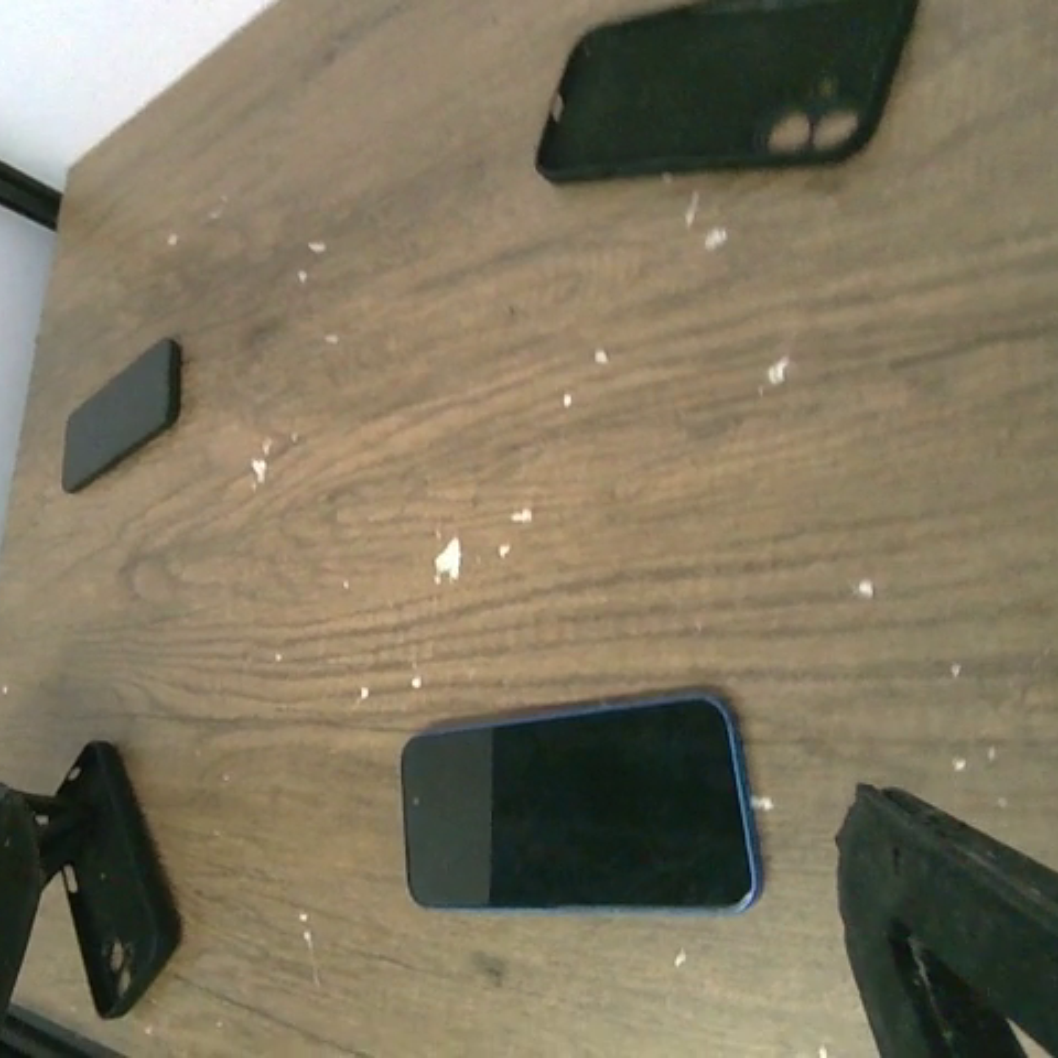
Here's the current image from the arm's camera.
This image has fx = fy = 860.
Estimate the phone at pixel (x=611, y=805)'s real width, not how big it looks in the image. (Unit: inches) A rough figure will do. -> To fit around the phone at pixel (x=611, y=805), the fingers should spread 3 inches.
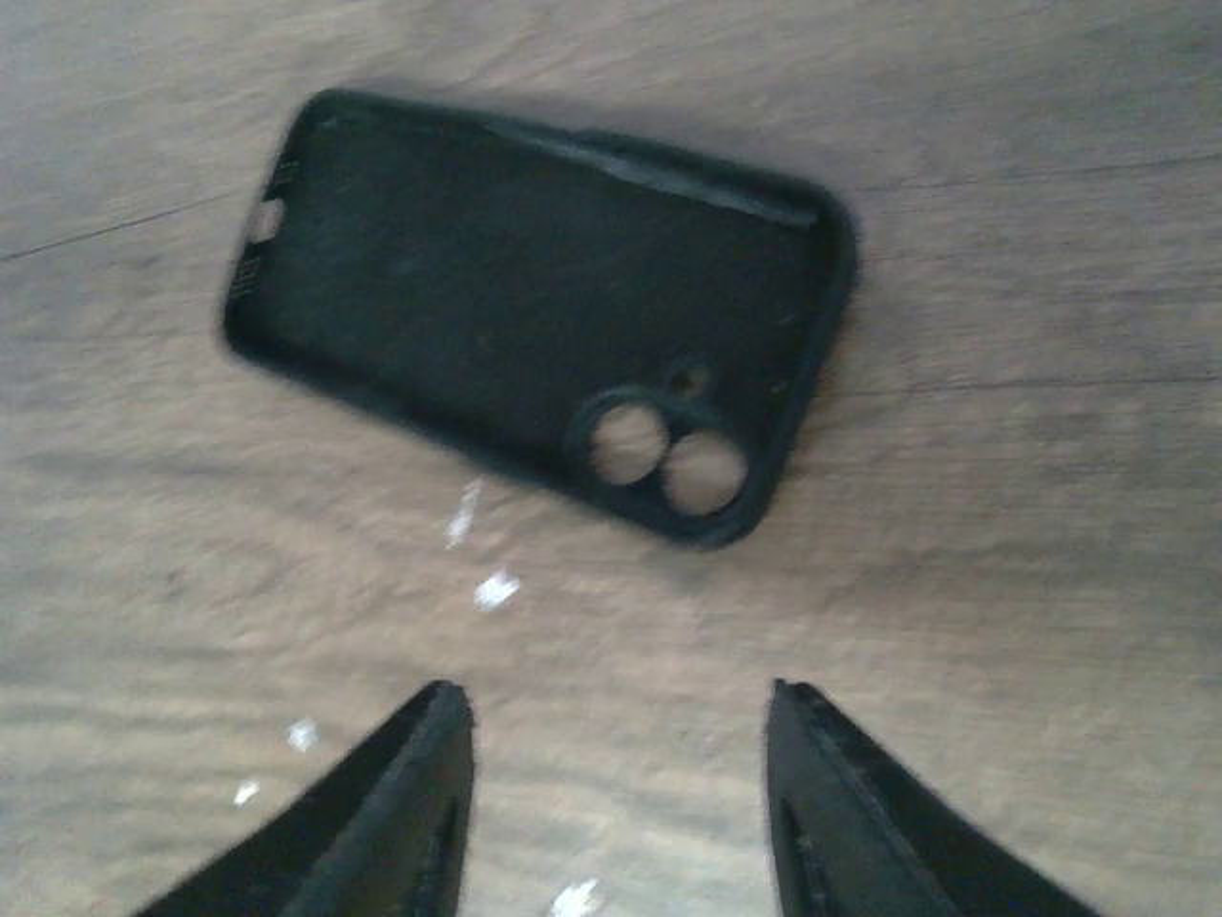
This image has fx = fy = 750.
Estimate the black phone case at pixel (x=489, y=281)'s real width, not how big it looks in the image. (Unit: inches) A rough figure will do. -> To fit around the black phone case at pixel (x=489, y=281), the fingers should spread 3 inches.
